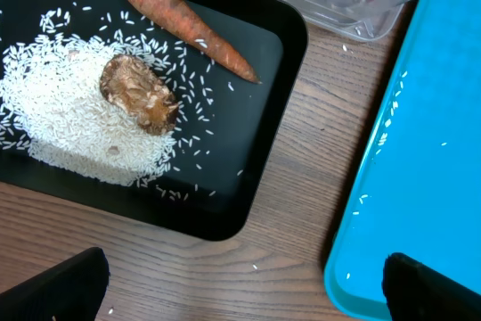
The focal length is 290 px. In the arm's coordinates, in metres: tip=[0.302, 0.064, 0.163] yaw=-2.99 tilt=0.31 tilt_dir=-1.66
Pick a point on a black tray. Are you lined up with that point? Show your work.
Black tray: at (260, 25)
Spot straight below the gripper: (231, 170)
Gap right in the picture ≈ 0.024 m
Gap up in the picture ≈ 0.123 m
Picture right, in the arm's axes = (cos(yaw), sin(yaw)) = (cos(-2.99), sin(-2.99)) = (-0.989, -0.151)
Picture up, in the arm's axes = (-sin(yaw), cos(yaw)) = (0.151, -0.989)
Move = gap right × picture right + gap up × picture up = 0.024 × (-0.989, -0.151) + 0.123 × (0.151, -0.989) = (-0.005, -0.125) m
Target = tip + move = (0.302, 0.064) + (-0.005, -0.125) = (0.297, -0.061) m
Distance to move = √((-0.005)² + (-0.125)²) = 0.125 m
Lined up (within 0.02 m)? 0.125 ≥ 0.02, so no
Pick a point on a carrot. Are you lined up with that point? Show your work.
Carrot: at (171, 13)
Spot straight below the gripper: (231, 170)
Gap right in the picture ≈ -0.046 m
Gap up in the picture ≈ 0.123 m
Picture right, in the arm's axes = (cos(yaw), sin(yaw)) = (cos(-2.99), sin(-2.99)) = (-0.989, -0.151)
Picture up, in the arm's axes = (-sin(yaw), cos(yaw)) = (0.151, -0.989)
Move = gap right × picture right + gap up × picture up = -0.046 × (-0.989, -0.151) + 0.123 × (0.151, -0.989) = (0.064, -0.115) m
Target = tip + move = (0.302, 0.064) + (0.064, -0.115) = (0.366, -0.051) m
Distance to move = √(0.064² + (-0.115)²) = 0.132 m
Lined up (within 0.02 m)? 0.132 ≥ 0.02, so no
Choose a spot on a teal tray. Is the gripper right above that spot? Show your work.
Teal tray: at (438, 208)
Spot straight below the gripper: (231, 170)
Gap right in the picture ≈ 0.205 m
Gap up in the picture ≈ -0.038 m
Picture right, in the arm's axes = (cos(yaw), sin(yaw)) = (cos(-2.99), sin(-2.99)) = (-0.989, -0.151)
Picture up, in the arm's axes = (-sin(yaw), cos(yaw)) = (0.151, -0.989)
Move = gap right × picture right + gap up × picture up = 0.205 × (-0.989, -0.151) + (-0.038) × (0.151, -0.989) = (-0.208, 0.007) m
Target = tip + move = (0.302, 0.064) + (-0.208, 0.007) = (0.094, 0.071) m
Distance to move = √((-0.208)² + 0.007²) = 0.208 m
Lined up (within 0.02 m)? 0.208 ≥ 0.02, so no
